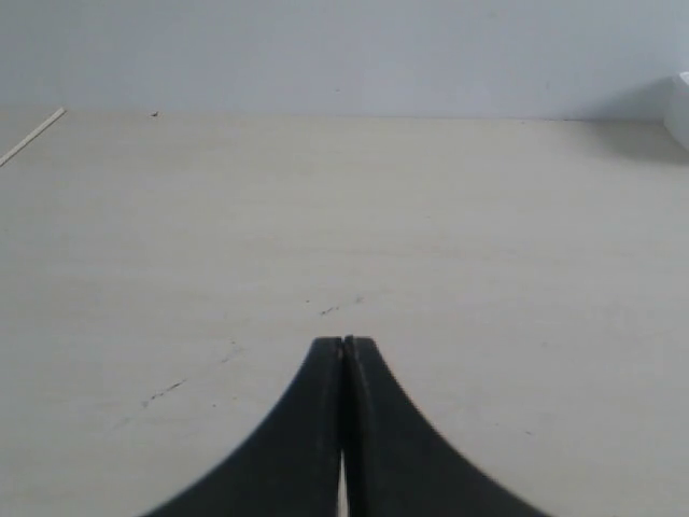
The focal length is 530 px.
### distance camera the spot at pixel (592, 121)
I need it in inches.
Close to 26.1 in.

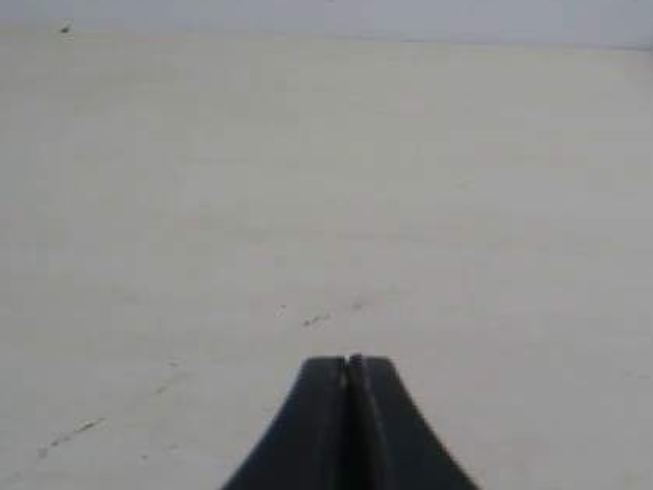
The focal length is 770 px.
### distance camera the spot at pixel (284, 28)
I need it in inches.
Close to 26.3 in.

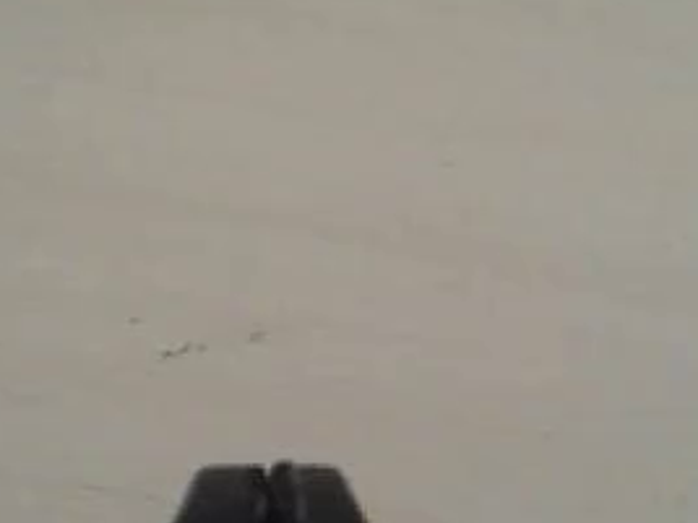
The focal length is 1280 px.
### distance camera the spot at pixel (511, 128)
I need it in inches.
Close to 20.4 in.

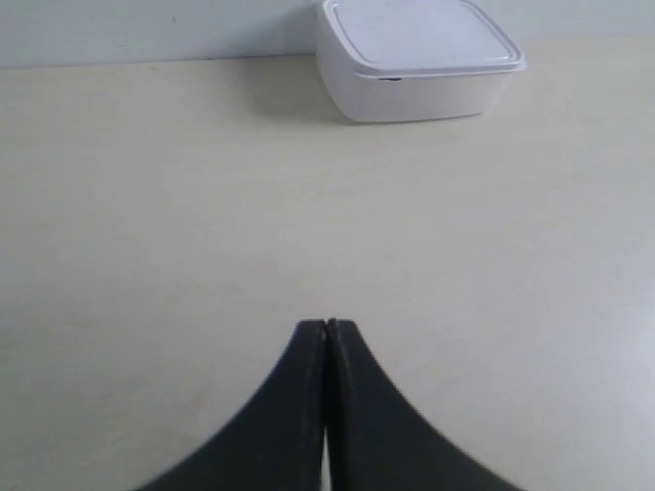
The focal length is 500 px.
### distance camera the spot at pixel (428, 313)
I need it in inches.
Close to 14.3 in.

